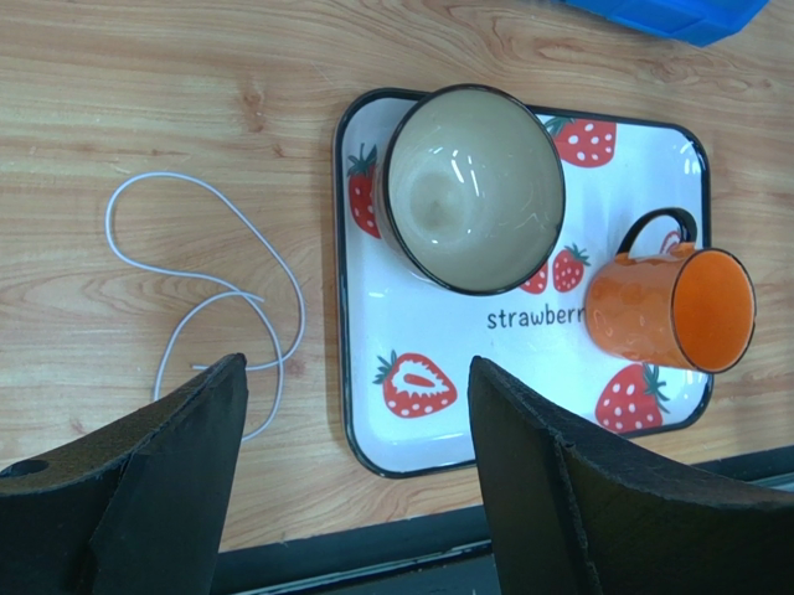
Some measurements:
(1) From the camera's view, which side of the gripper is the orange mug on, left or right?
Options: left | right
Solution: right
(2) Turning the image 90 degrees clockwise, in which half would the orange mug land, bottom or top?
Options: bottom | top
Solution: bottom
